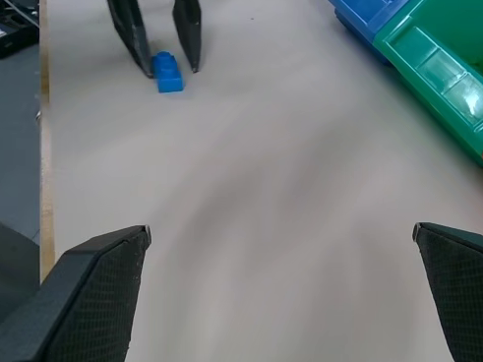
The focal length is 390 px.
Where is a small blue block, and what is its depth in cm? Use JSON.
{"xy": [167, 75], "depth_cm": 24.9}
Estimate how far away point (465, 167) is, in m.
0.23
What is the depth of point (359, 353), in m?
0.15
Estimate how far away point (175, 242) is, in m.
0.18
